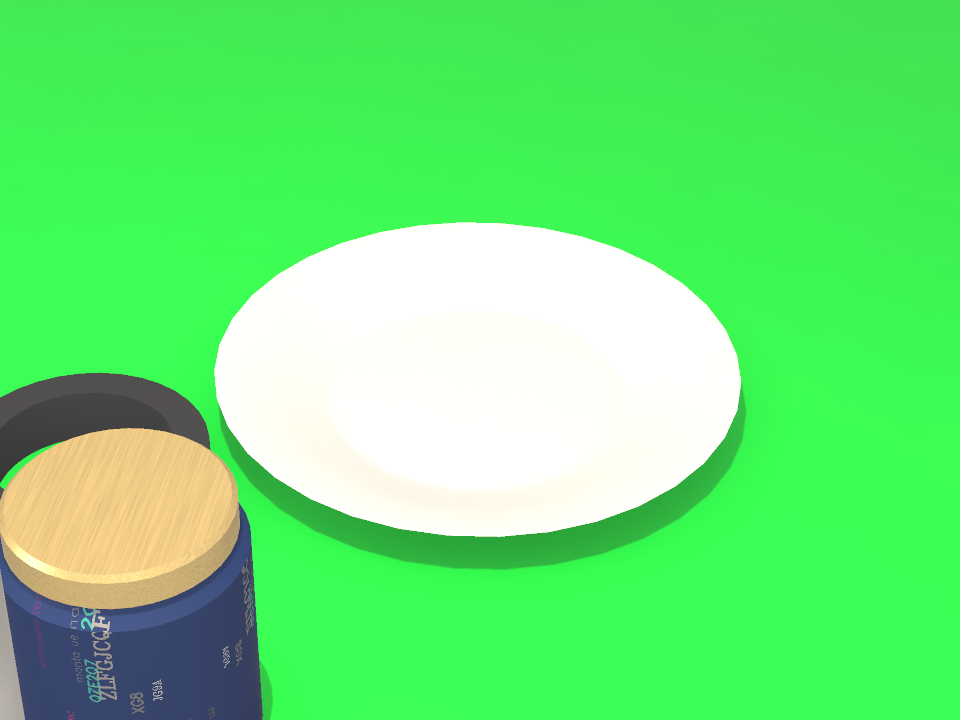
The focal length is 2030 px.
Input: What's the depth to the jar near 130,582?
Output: 25.5 inches
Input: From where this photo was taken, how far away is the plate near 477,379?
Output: 35.9 inches
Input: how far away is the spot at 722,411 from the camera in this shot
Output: 34.2 inches
